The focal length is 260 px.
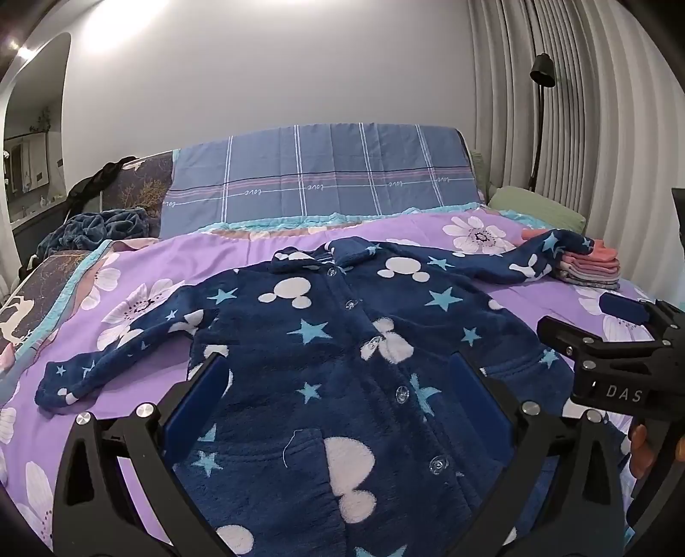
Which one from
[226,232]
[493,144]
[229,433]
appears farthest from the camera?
[493,144]

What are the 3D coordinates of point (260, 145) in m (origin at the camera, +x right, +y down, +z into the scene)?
(-0.346, -0.578, 1.010)

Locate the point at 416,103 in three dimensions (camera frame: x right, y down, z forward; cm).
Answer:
(43.9, -99.2, 121.3)

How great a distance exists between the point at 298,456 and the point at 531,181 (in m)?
1.493

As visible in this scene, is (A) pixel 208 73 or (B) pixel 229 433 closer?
(B) pixel 229 433

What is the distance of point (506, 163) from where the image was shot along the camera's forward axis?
1200 millimetres

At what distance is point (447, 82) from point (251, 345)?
1.728 m

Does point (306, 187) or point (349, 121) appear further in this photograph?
point (349, 121)

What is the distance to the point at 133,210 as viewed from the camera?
868mm

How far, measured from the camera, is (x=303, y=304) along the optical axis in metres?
0.376

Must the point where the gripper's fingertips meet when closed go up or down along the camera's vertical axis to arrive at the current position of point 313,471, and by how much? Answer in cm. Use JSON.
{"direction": "down", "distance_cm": 11.8}

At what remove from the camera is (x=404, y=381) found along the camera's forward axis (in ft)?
0.786

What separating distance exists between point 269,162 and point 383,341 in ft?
3.148

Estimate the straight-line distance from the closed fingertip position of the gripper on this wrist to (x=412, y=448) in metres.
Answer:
0.132

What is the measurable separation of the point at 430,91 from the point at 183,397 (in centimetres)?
169.8

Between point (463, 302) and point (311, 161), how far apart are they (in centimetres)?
90.9

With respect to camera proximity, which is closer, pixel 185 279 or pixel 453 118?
pixel 185 279

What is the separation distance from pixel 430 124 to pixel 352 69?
54.9cm

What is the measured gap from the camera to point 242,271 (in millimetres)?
459

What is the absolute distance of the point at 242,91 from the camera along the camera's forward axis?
1004 mm

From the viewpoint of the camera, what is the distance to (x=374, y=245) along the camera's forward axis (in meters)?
0.501

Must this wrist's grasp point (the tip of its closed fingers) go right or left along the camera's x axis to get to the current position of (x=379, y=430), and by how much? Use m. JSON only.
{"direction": "right", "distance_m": 0.036}

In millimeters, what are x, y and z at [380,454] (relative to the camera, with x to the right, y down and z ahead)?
(34, 145, 181)

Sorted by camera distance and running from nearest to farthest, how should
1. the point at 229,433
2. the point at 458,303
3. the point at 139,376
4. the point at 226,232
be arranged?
the point at 229,433 → the point at 139,376 → the point at 458,303 → the point at 226,232

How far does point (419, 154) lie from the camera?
1135 millimetres

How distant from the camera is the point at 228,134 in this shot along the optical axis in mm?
1072

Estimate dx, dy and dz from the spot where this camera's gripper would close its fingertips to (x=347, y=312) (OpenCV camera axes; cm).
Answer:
(1.1, 1.1, 22.3)
